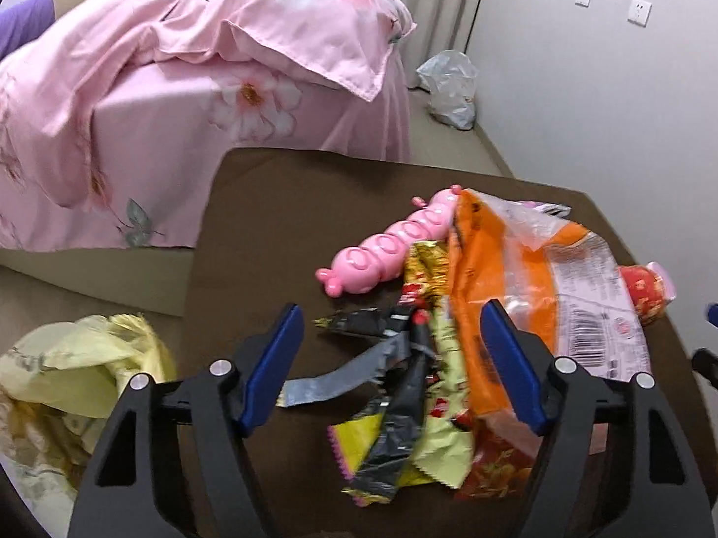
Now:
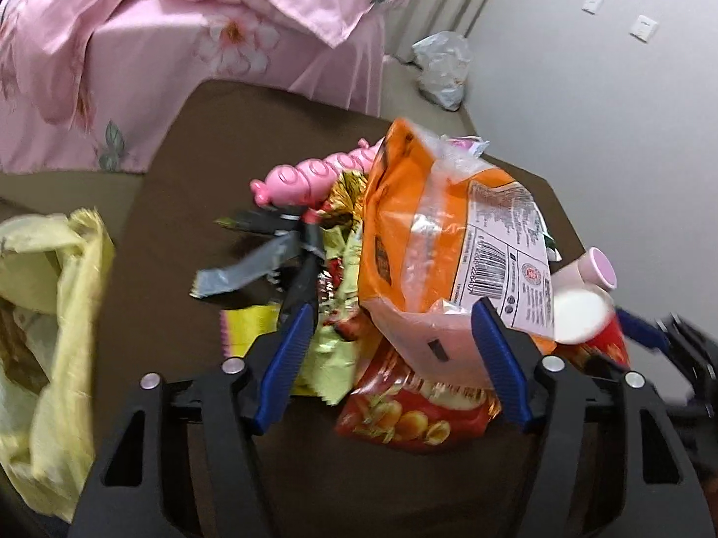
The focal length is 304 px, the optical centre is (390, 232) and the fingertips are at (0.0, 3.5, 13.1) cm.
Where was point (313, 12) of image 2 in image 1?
[338, 63]
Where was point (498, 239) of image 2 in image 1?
[588, 301]
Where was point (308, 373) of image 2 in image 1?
[428, 464]
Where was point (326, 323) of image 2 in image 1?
[435, 412]
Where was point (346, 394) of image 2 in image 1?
[466, 476]
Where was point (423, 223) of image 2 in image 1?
[515, 304]
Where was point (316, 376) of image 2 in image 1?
[437, 466]
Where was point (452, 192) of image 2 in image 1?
[530, 258]
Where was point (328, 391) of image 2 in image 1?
[450, 476]
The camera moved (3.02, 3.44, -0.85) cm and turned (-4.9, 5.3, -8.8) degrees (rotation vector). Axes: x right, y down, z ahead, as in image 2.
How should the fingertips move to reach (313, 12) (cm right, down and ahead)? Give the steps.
Same point in image 1: (338, 63)
Lens distortion: too large to triangulate
Depth by eye ≈ 21.9 cm
Right of the camera ≈ -7.1 cm
Down from the camera ≈ -20.4 cm
From the fingertips = (right, down, depth) − fingertips = (-7.1, -20.4, 21.9) − (0.0, 3.5, 13.1) = (-7.1, -23.9, 8.8) cm
Between the fingers? no
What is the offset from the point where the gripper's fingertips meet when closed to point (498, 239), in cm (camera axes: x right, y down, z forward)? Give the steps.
Same point in image 1: (588, 301)
Lens distortion: too large to triangulate
Depth by eye ≈ 16.7 cm
Right of the camera ≈ 6.2 cm
Down from the camera ≈ 0.4 cm
From the fingertips = (right, down, depth) − fingertips = (6.2, 0.4, 16.7) − (0.0, 3.5, 13.1) = (6.2, -3.1, 3.6) cm
Between the fingers? no
